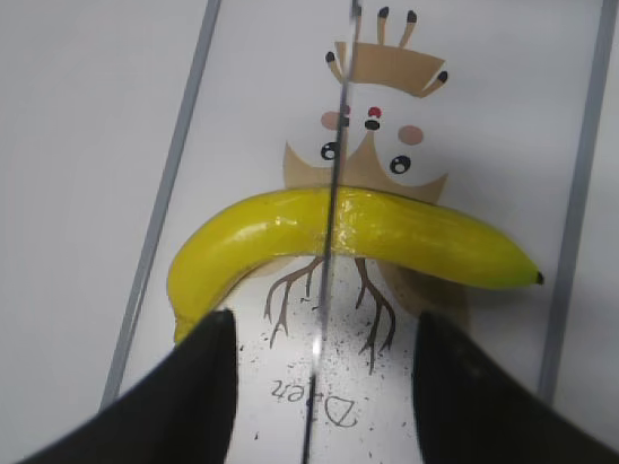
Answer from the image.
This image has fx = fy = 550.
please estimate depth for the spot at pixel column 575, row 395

27.8cm.

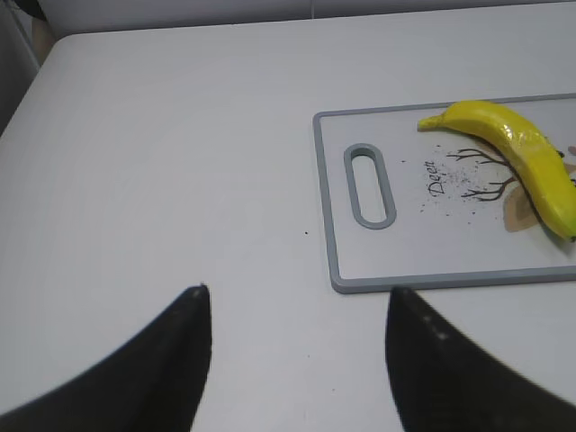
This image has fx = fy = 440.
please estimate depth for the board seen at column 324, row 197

43.2cm.

